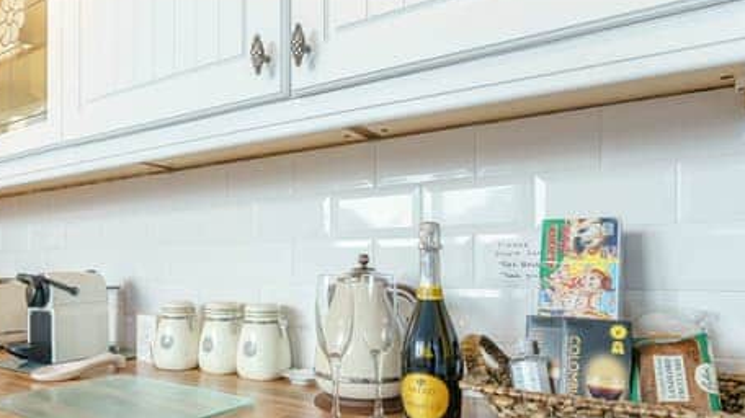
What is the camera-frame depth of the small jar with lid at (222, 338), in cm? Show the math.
Edge pixels: (223, 301), (215, 374)
Real size across the line of sight ≈ 16.7 cm
Apparent size = √((223 - 215)² + (374 - 301)²) = 73 px
Focal length ≈ 560 px
Distance from the camera = focal length · real size / apparent size = 560 · 16.7 / 73 = 128.1 cm
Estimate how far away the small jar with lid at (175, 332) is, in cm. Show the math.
Edge pixels: (175, 302), (175, 371)
Real size across the line of sight ≈ 16.3 cm
Apparent size = 371 - 302 = 69 px
Distance from the camera = focal length · real size / apparent size = 560 · 16.3 / 69 = 132.3 cm
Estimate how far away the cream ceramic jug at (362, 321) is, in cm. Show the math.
Edge pixels: (366, 253), (360, 401)
Real size across the line of sight ≈ 26.0 cm
Apparent size = √((366 - 360)² + (401 - 253)²) = 148 px
Distance from the camera = focal length · real size / apparent size = 560 · 26.0 / 148 = 98.4 cm
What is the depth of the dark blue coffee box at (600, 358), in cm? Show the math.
Edge pixels: (596, 318), (596, 398)
Real size across the line of sight ≈ 10.9 cm
Apparent size = 398 - 318 = 80 px
Distance from the camera = focal length · real size / apparent size = 560 · 10.9 / 80 = 76.3 cm
